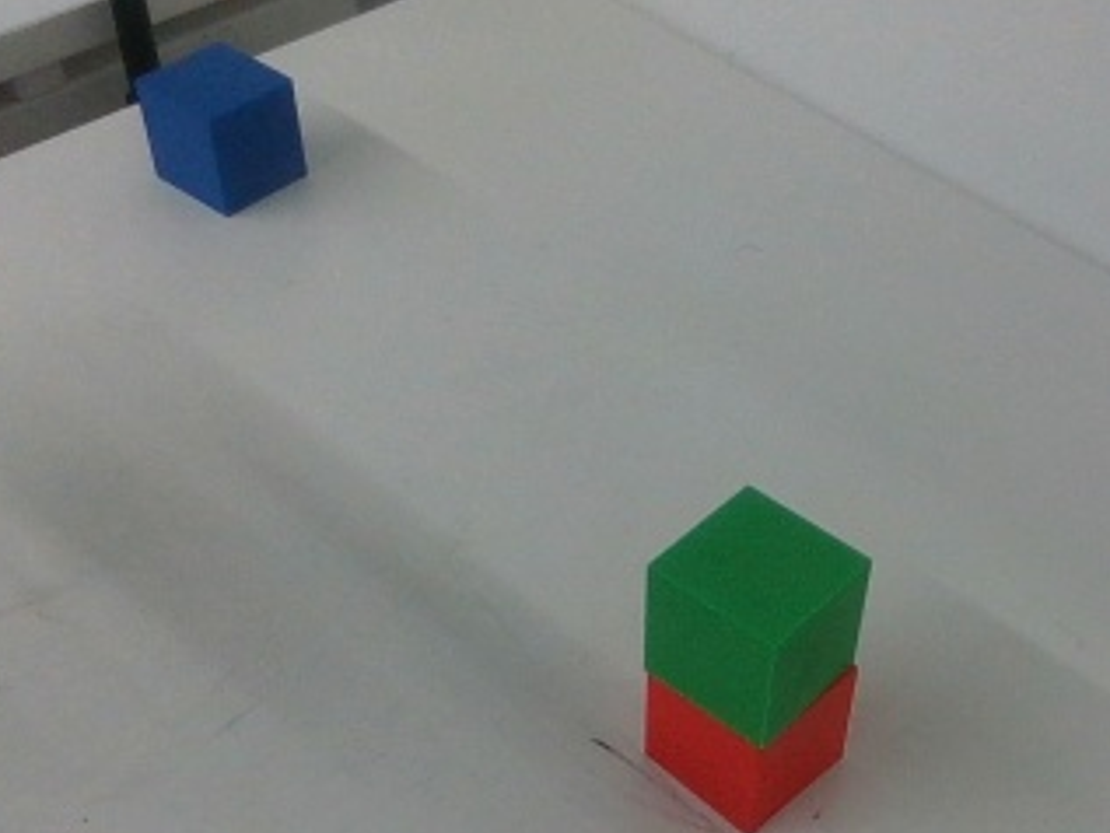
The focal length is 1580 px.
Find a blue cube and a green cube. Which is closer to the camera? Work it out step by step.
Blue cube: at (218, 96), depth ≈ 71.9 cm
Green cube: at (754, 582), depth ≈ 47.1 cm
Depths: 47.1 < 71.9
Closer to the camera: green cube
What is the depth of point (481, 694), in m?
0.567
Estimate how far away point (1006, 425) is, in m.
0.685
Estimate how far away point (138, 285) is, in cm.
71.1
